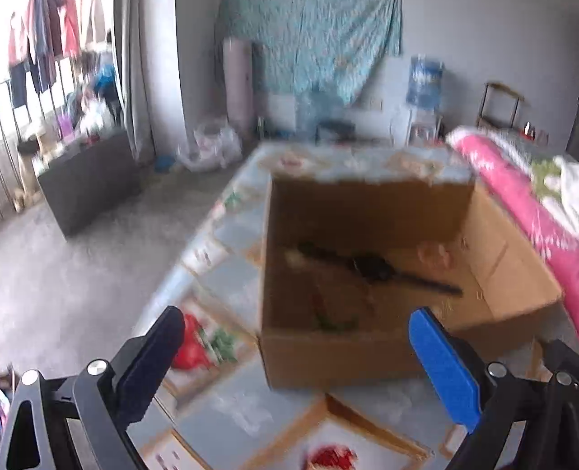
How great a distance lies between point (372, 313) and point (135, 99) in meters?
1.72

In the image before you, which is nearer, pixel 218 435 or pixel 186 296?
pixel 218 435

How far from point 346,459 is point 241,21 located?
2179 mm

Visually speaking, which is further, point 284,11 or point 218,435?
point 284,11

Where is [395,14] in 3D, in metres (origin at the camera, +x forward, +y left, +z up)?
(1.324, -0.711, 1.492)

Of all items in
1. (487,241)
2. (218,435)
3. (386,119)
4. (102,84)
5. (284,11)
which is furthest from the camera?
(386,119)

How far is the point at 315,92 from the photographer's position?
1.73 m

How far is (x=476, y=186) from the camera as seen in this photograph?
0.34 metres

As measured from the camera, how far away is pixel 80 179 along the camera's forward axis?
1.05 metres

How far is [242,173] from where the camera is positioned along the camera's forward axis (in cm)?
57.0

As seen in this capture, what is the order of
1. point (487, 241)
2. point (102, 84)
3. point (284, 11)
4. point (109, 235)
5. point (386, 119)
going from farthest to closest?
point (386, 119), point (284, 11), point (102, 84), point (109, 235), point (487, 241)

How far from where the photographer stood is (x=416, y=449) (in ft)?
0.57

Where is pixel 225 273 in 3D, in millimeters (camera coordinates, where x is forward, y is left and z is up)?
(349, 83, -50)

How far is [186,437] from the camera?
18.9cm

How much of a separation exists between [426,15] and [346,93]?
2.859 feet

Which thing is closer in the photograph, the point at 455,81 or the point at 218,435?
the point at 218,435

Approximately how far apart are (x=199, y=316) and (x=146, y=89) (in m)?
1.67

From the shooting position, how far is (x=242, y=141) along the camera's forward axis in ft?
6.12

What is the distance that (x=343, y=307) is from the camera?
1.061ft

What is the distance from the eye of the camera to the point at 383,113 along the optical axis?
5.973 feet

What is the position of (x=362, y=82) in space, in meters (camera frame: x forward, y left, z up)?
(1.673, -0.507, 1.059)

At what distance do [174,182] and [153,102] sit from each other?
1.832ft

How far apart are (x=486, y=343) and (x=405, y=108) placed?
1873mm
